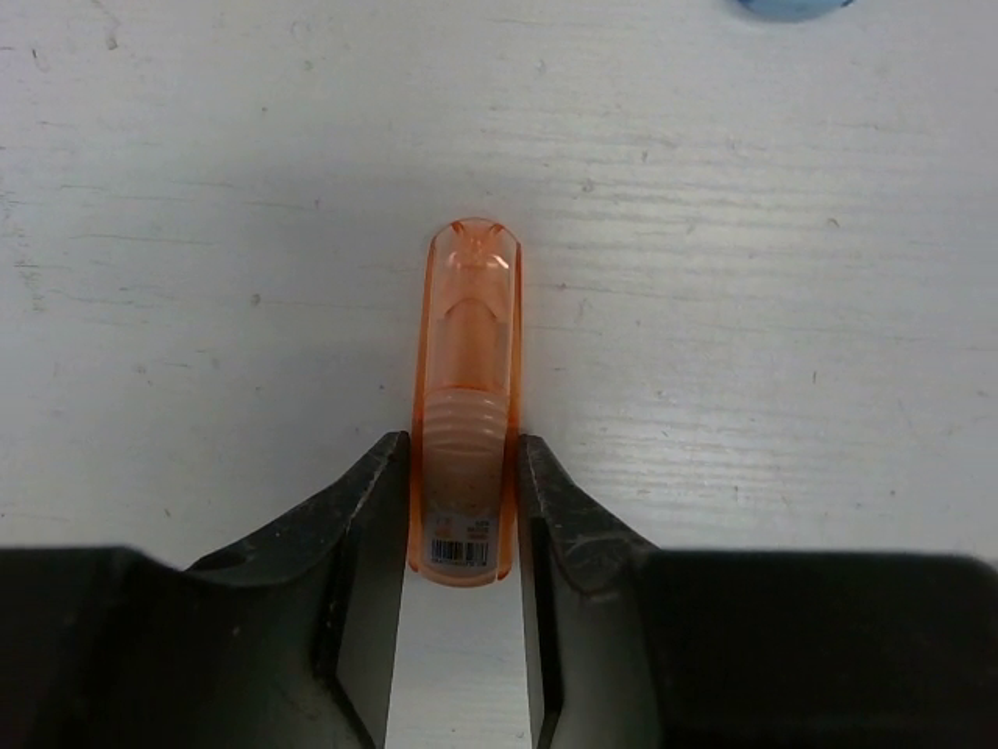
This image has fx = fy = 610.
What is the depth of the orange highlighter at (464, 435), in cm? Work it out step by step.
True size ≈ 8.4 cm
Edge pixels: (459, 586), (473, 219)
Apparent size = √((473 - 459)² + (586 - 219)²) = 367 px
Depth = focal length × true size / apparent size = 610 × 8.4 / 367 = 14.0 cm
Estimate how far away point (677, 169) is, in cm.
13.7
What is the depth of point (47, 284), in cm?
14.4
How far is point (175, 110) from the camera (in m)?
0.135
